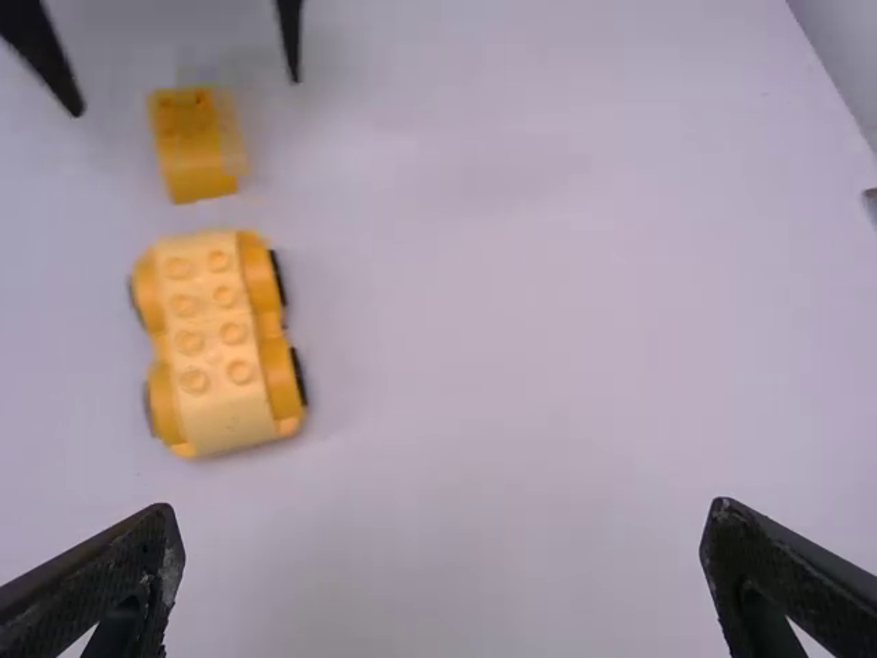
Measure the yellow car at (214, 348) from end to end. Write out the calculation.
Real size ≈ 8.9 cm
Edges: (192, 235), (235, 448)
Size in pixels = √((235 − 192)² + (448 − 235)²) = 217 px
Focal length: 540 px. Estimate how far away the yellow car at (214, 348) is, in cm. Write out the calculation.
Depth = focal length × real size ÷ size in pixels = 540 × 8.9 ÷ 217 = 22.1 cm
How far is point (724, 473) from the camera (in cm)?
26.7
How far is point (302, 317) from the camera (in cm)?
25.5
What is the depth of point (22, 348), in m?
0.230
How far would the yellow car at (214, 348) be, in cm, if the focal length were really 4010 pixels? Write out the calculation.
Depth = focal length × real size ÷ size in pixels = 4010 × 8.9 ÷ 217 = 164.5 cm
